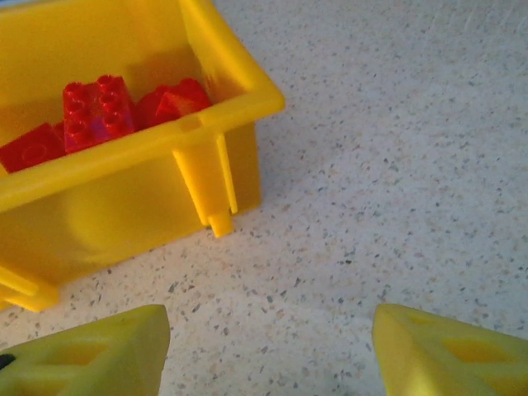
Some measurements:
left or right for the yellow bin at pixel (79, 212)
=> Should be left.
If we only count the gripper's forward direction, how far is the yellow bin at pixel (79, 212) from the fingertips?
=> Around 34 mm to go.
